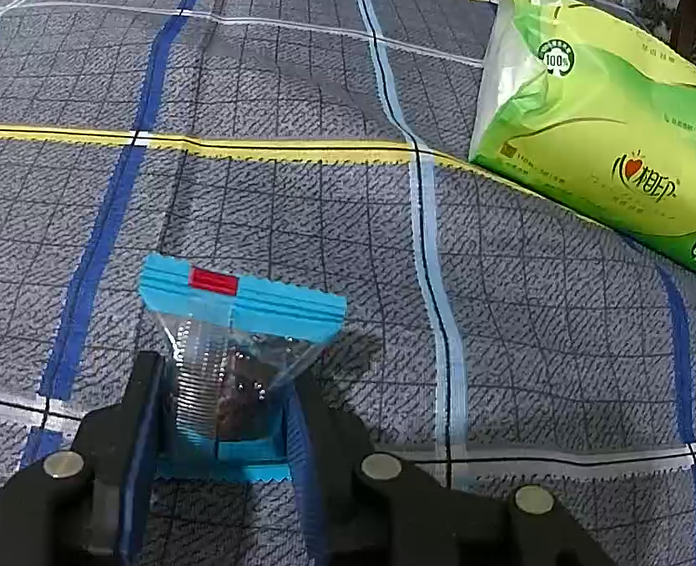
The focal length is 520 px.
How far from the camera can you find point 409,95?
0.223 metres

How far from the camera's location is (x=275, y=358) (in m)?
0.104

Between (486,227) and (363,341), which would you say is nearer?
(363,341)

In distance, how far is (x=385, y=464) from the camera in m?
0.081

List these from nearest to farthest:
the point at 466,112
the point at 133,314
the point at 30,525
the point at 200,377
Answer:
the point at 30,525 < the point at 200,377 < the point at 133,314 < the point at 466,112

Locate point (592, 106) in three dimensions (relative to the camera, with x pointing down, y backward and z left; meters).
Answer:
(-0.061, -0.169, -0.095)

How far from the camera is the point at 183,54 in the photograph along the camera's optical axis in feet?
0.677

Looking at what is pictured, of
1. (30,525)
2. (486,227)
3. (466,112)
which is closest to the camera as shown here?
(30,525)

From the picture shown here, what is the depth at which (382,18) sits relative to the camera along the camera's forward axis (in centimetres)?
27.0

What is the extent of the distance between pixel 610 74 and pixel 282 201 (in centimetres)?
13.6

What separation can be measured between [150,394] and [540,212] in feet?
0.496

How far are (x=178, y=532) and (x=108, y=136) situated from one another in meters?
0.139

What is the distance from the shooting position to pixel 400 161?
177 mm

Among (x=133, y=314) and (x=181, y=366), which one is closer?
(x=181, y=366)

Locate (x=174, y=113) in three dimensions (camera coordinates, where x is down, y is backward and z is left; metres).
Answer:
(-0.066, -0.182, 0.065)

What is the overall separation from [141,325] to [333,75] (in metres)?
0.147

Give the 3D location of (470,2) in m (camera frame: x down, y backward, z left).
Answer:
(-0.192, -0.321, -0.098)

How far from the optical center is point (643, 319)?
0.555ft

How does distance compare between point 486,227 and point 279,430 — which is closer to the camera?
point 279,430

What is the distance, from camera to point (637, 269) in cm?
18.1

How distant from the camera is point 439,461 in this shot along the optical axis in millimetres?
127

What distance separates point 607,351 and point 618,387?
0.53 inches

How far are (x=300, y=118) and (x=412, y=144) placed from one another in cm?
4.6
